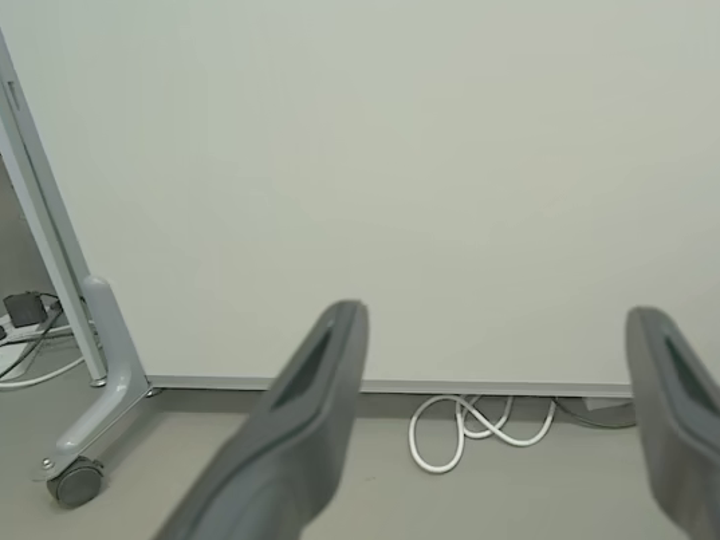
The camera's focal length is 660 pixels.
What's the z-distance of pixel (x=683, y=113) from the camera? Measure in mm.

625 mm

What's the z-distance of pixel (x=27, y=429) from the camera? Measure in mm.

1138 mm

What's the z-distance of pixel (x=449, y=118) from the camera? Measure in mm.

717 mm

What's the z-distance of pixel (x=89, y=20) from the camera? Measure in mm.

818 mm

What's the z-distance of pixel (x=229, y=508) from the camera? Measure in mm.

75 mm

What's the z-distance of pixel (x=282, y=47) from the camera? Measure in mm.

749 mm

